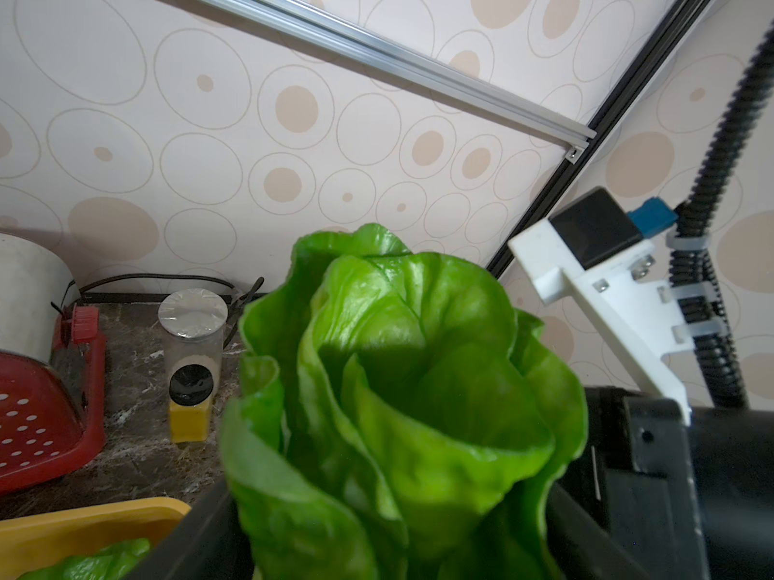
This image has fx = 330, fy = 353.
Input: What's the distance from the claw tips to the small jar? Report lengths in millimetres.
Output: about 348 millimeters
